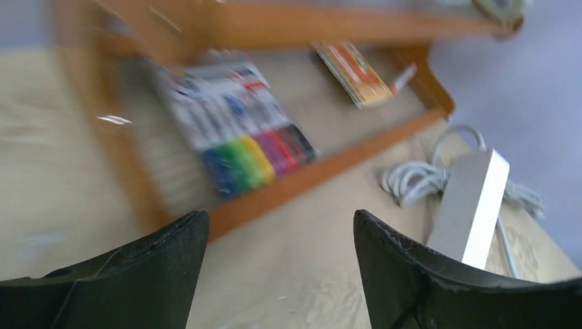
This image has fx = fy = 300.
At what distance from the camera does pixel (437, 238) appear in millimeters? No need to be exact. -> 319
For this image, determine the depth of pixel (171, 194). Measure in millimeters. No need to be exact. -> 206
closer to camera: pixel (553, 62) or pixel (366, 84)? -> pixel (366, 84)
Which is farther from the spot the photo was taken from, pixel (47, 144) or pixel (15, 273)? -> pixel (47, 144)
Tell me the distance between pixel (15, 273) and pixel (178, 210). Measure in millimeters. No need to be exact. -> 87
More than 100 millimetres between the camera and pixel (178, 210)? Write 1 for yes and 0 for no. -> 1
